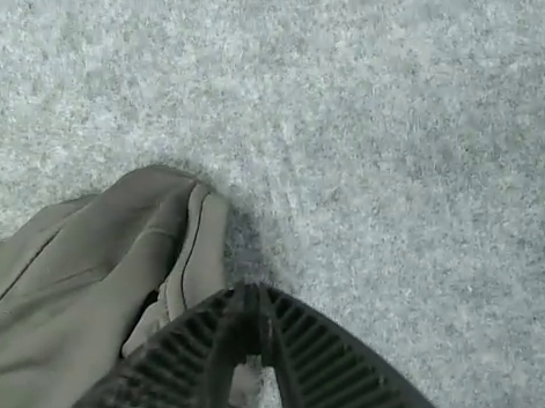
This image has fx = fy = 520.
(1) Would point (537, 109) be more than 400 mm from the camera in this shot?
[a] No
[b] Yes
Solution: a
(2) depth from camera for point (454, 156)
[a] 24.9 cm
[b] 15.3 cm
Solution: a
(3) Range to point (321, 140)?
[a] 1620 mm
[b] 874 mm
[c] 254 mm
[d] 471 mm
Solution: c
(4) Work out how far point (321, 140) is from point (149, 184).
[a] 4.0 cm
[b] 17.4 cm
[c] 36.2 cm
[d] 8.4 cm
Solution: d
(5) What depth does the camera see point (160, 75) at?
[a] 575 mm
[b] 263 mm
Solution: b
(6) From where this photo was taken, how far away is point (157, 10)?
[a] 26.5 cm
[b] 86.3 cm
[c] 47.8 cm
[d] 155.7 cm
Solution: a
